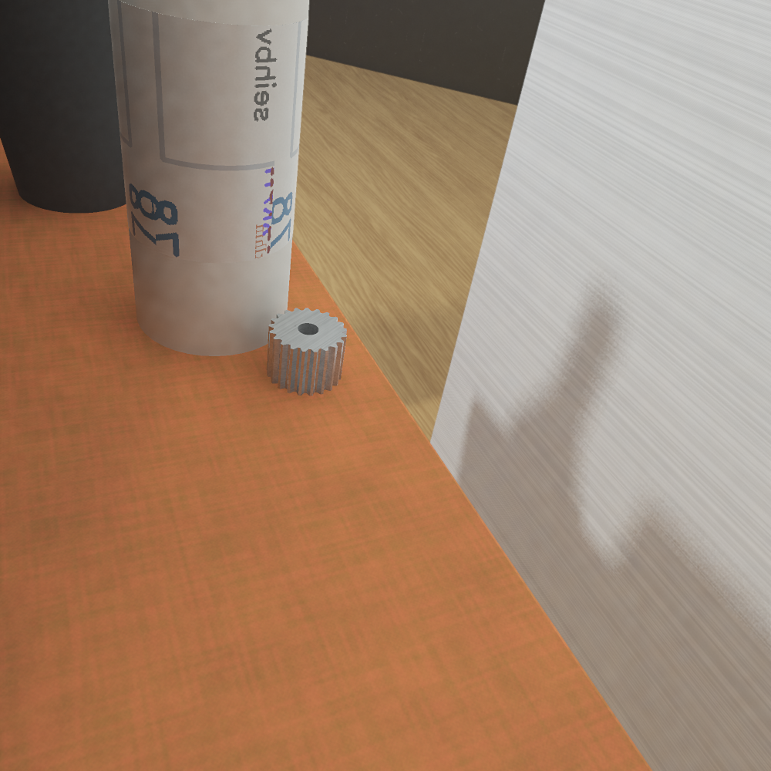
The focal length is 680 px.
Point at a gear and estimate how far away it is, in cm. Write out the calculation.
Position in the image: (305, 351)
Endpoints: (303, 393), (309, 309)
Apparent size = sqrt((309 - 303)^2 + (393 - 309)^2) = 84 px
True size: about 3.2 cm
Depth = focal length * true size / apparent size = 680 * 3.2 / 84 = 25.9 cm
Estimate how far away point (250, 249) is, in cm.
23.6
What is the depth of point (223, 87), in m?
0.199
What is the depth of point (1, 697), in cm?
15.1
